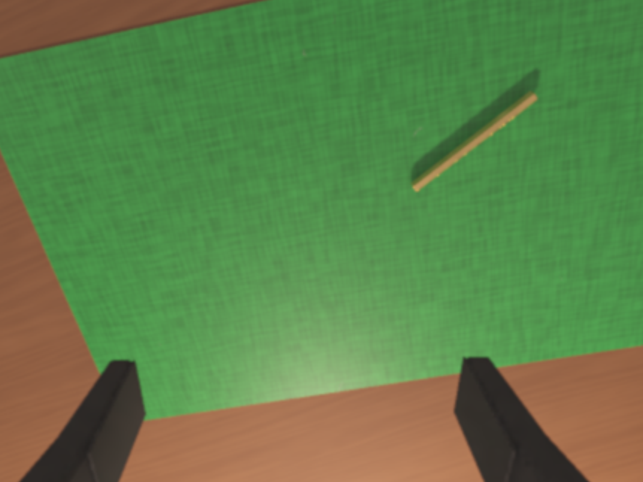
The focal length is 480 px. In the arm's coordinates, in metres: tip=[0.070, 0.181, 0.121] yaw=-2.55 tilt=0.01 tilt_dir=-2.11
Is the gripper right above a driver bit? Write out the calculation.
Driver bit: pixel (475, 141)
Spot straight below the gripper: (292, 211)
Offset right in the image: about 0.086 m
Offset up in the image: about 0.034 m
Image right, in the arm's axes = (cos(yaw), sin(yaw)) = (cos(-2.55), sin(-2.55)) = (-0.830, -0.558)
Image up, in the arm's axes = (-sin(yaw), cos(yaw)) = (0.558, -0.830)
Move = offset right * image right + offset up * image up = 0.086 * (-0.830, -0.558) + 0.034 * (0.558, -0.830) = (-0.052, -0.076) m
New position = tip + move = (0.070, 0.181) + (-0.052, -0.076) = (0.018, 0.105) m
Distance to move = sqrt((-0.052)^2 + (-0.076)^2) = 0.092 m
Lined up (within 0.02 m)? 0.092 >= 0.02, so no
